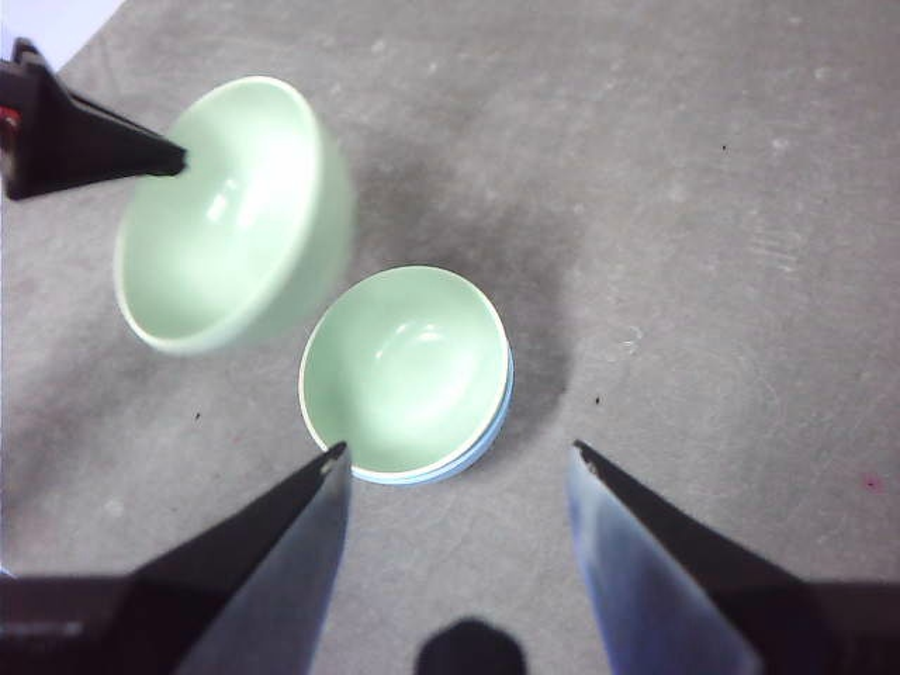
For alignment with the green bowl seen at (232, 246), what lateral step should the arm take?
147 mm left.
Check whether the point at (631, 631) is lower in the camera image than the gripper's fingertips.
Yes.
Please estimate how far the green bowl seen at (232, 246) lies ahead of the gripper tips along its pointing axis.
~290 mm.
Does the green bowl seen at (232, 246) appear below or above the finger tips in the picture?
Above.
